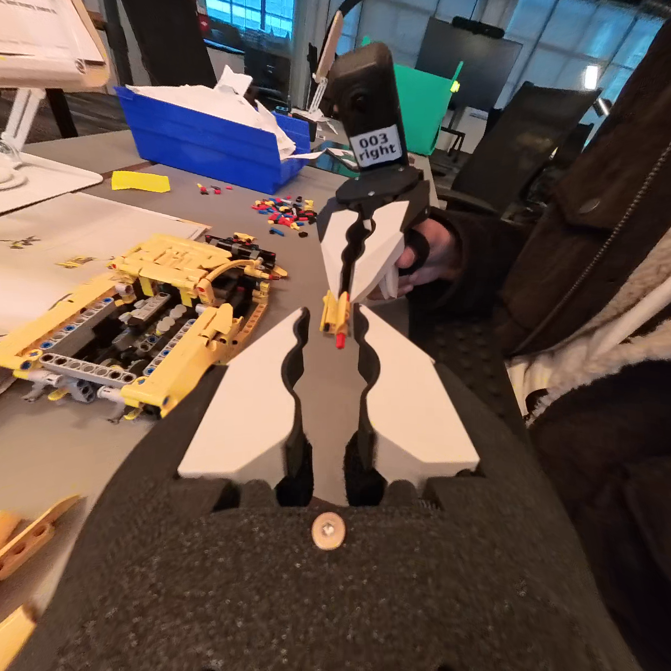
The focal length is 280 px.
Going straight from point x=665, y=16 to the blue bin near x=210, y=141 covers 716.7 centimeters.
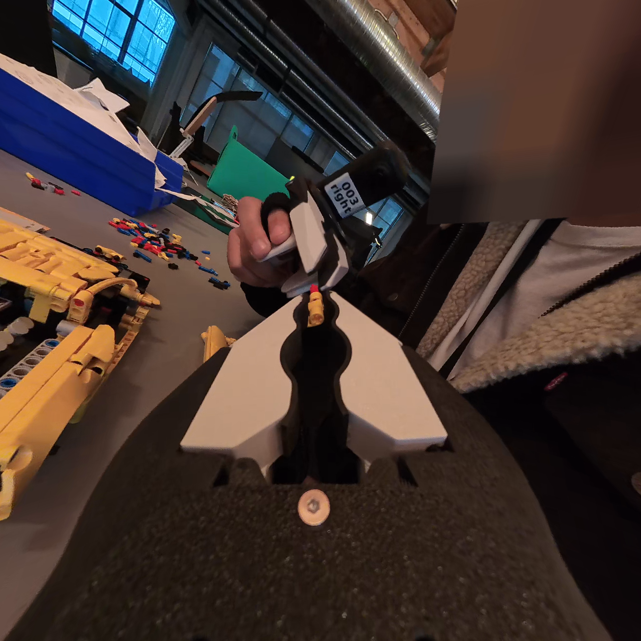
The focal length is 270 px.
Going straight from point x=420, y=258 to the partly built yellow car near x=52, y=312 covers 37.5 centimeters.
